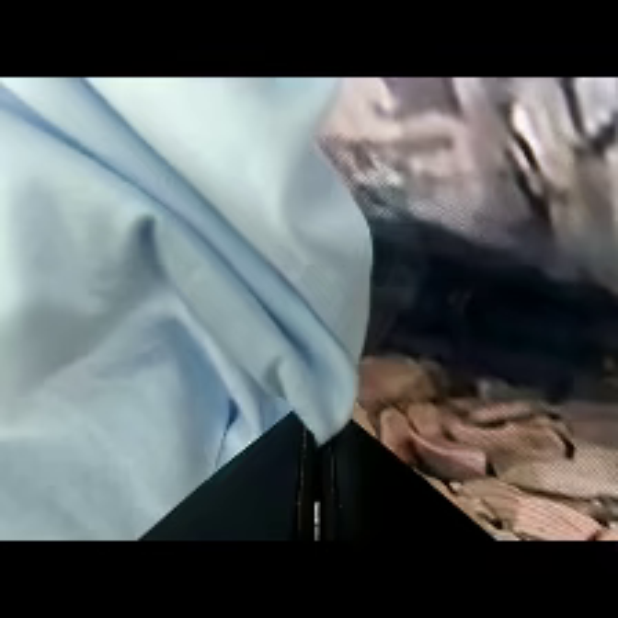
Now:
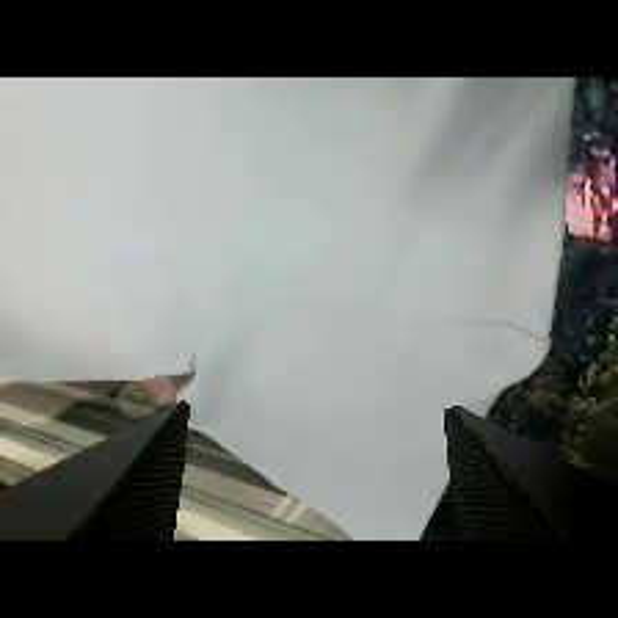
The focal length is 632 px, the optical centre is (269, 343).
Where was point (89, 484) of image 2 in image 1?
on the gripper
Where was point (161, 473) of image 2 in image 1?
on the gripper
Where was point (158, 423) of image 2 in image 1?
on the gripper
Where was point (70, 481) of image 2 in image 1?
on the gripper
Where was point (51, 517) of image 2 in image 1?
on the gripper
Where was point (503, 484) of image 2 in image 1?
on the gripper
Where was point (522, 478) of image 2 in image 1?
on the gripper
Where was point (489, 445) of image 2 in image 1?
on the gripper
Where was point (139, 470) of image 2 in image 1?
on the gripper
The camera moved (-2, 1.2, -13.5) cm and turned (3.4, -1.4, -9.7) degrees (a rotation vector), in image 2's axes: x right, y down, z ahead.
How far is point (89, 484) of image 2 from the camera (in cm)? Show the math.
Match in image 1: it moves with the camera, so can't triangulate
Depth by eye: about 12.6 cm
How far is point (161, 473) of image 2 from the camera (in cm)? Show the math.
Match in image 1: it moves with the camera, so can't triangulate
Depth by eye: about 15.7 cm
